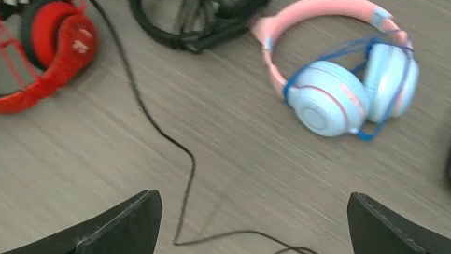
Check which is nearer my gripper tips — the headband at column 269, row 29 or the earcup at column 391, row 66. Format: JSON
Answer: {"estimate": "earcup"}
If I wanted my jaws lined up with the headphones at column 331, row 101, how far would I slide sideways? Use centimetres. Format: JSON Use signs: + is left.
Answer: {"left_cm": -8}
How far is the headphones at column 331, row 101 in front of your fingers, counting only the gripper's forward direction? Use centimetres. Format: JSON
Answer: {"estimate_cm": 21}
